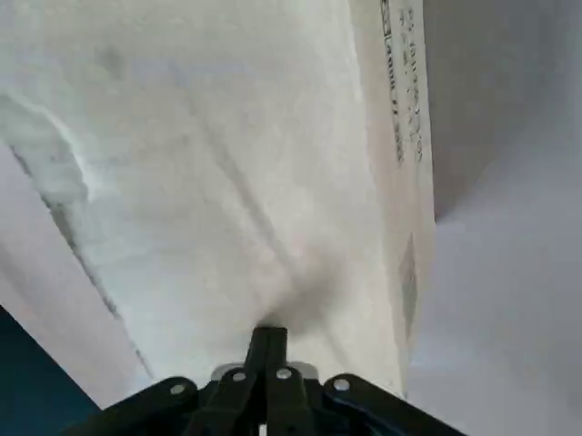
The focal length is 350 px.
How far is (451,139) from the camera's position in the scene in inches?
11.58

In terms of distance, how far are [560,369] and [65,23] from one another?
0.48 m

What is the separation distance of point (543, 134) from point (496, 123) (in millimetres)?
33

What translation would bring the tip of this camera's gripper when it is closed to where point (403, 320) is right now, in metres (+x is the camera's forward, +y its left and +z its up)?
(0.024, -0.065, 0.003)

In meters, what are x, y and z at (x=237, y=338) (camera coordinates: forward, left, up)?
(0.158, 0.024, -0.053)

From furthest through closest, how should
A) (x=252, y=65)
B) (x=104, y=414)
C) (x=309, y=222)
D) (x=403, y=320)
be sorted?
(x=403, y=320) > (x=309, y=222) > (x=252, y=65) > (x=104, y=414)

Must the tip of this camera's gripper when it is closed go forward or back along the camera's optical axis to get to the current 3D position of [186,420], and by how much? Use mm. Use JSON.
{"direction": "back", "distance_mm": 60}

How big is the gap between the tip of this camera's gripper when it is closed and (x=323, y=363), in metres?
0.03

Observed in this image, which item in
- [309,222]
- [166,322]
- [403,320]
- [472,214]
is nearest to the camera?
[309,222]

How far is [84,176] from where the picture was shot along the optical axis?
0.13 m

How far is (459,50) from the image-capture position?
0.853 feet

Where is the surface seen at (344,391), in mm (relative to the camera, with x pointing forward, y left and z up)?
(100, -15, -49)

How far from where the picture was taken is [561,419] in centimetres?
38.9

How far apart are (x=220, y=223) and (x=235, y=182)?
0.060 ft

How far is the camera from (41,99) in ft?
0.38

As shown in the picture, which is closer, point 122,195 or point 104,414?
point 104,414

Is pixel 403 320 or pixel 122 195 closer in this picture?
pixel 122 195

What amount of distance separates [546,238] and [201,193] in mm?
305

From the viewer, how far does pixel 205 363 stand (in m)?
0.17

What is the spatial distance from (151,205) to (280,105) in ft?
0.20

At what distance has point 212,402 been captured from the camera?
9.4 cm

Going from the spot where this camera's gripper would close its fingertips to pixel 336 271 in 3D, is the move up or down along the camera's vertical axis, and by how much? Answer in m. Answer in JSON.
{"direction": "up", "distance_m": 0.034}

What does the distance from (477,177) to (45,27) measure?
30.4 centimetres

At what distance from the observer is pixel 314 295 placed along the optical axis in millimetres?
147

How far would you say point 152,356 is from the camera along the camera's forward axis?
0.543 feet

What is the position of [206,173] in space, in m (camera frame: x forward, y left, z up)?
(0.126, 0.031, 0.017)

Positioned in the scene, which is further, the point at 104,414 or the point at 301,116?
the point at 301,116
